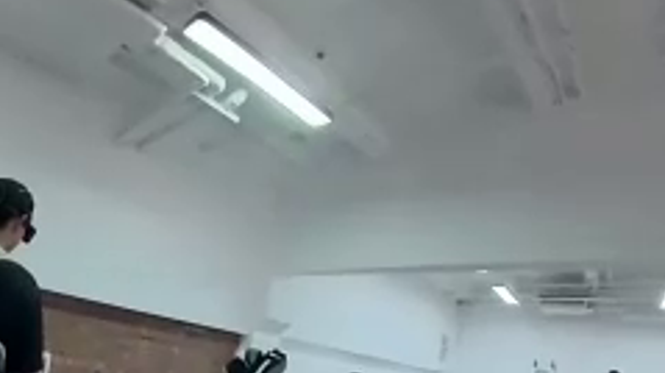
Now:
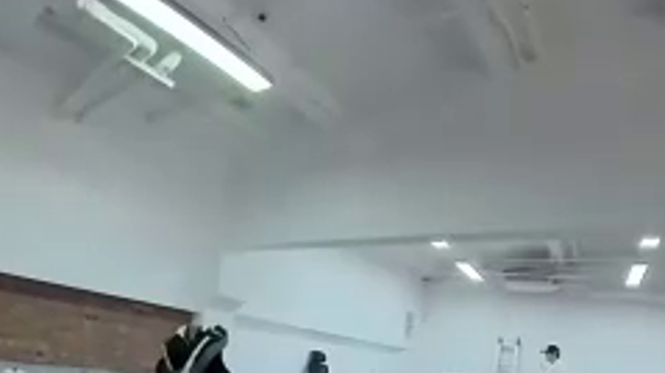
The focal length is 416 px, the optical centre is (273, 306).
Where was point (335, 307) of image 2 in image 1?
[374, 330]
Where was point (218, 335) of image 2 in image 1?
[277, 359]
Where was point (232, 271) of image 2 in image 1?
[280, 295]
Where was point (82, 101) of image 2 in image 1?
[143, 132]
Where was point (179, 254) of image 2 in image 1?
[230, 279]
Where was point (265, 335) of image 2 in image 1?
[308, 357]
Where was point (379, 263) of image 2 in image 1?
[418, 287]
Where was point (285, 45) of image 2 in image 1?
[340, 83]
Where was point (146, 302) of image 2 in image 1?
[198, 324]
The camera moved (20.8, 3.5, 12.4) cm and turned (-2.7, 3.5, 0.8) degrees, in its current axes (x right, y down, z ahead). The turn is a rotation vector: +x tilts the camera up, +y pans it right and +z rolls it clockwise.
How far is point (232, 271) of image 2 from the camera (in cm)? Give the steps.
Match in image 1: (280, 295)
Lens distortion: small
With the camera's turn undone = (280, 295) rotated by (2.7, -3.5, -0.8) degrees = (254, 275)
Parallax in x = 254 − 232 = 22 px
Pixels from centre = 254 − 273 = -19 px
Depth = (focal length × move right − pixels from centre × move ahead) ÷ parallax = (416 × 20.8 − (-19) × 12.4) ÷ 22 = (8652.8 − (-235.6)) ÷ 22 = 8888.4 ÷ 22 = 404.0 cm
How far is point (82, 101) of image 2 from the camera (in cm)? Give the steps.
Match in image 1: (143, 132)
Lens distortion: too large to triangulate
Estimated depth ≈ 250.6 cm
